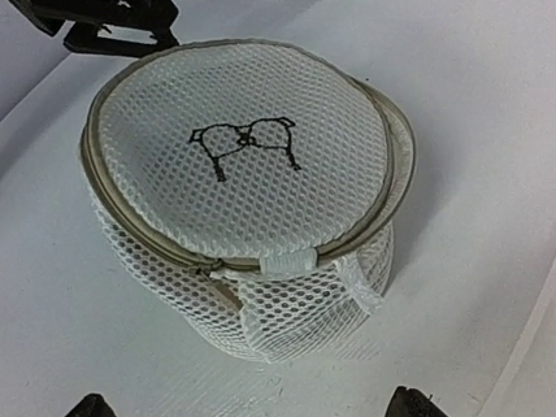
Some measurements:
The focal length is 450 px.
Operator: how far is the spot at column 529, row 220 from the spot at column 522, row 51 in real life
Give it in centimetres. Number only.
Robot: 16.2
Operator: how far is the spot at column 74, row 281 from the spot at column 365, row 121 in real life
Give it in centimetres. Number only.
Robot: 28.6
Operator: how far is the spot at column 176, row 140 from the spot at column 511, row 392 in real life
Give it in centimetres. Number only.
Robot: 23.8
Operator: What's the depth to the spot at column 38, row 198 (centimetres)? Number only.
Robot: 43.4
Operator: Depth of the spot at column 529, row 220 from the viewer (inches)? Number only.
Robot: 10.7
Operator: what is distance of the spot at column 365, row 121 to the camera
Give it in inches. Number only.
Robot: 9.0
